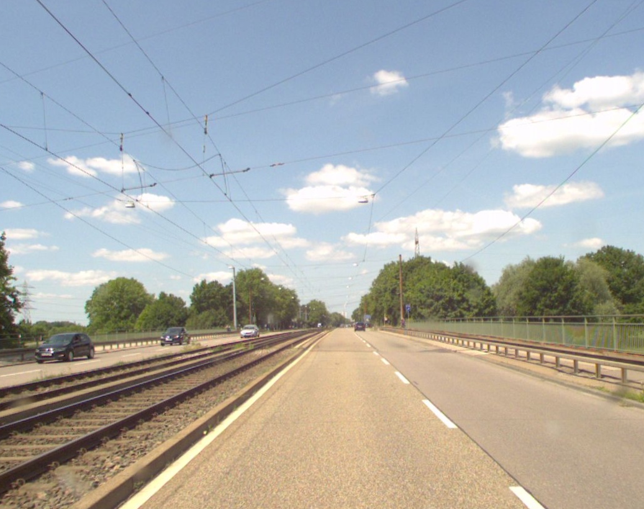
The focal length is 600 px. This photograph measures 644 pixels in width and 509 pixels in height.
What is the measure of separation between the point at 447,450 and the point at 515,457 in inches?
29.9

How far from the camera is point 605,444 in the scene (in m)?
7.04

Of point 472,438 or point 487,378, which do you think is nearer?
point 472,438

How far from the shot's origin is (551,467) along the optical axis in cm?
589

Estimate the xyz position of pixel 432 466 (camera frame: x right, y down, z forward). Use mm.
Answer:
(1151, 2161, 5976)

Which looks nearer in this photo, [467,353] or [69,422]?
[69,422]

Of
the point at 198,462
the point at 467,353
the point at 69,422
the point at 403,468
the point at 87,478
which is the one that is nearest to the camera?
the point at 87,478

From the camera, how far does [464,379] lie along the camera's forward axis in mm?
15019

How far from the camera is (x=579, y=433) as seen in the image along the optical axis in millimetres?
7683

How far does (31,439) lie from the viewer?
25.9ft

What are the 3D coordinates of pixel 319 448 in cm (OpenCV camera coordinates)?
(-2, 232, 709)

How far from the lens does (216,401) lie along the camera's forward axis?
35.1 ft

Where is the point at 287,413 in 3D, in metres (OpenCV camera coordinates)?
(-0.55, 2.64, 9.89)

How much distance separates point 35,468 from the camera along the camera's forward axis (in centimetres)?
586

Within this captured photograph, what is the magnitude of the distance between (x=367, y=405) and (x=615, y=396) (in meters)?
4.75

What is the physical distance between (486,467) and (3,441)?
20.1 feet

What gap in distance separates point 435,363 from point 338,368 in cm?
366

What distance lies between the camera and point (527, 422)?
8567 millimetres

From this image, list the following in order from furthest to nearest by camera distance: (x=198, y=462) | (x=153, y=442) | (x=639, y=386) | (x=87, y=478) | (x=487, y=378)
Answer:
(x=487, y=378), (x=639, y=386), (x=153, y=442), (x=198, y=462), (x=87, y=478)

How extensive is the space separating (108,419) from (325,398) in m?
4.10

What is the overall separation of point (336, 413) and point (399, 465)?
3.66 meters

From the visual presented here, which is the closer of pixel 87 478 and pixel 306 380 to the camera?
pixel 87 478

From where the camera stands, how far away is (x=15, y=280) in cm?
4230
